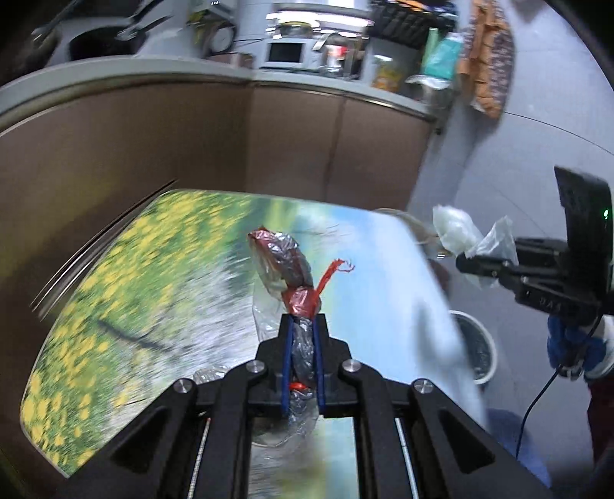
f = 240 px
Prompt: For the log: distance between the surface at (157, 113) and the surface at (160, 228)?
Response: Estimated: 13.5 in.

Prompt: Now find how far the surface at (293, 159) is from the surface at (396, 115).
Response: Just about 22.1 in.

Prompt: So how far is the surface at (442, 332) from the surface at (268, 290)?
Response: I'd say 11.0 in.

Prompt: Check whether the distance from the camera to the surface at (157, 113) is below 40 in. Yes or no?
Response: Yes.

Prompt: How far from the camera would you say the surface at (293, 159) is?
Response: Its depth is about 44.2 in.

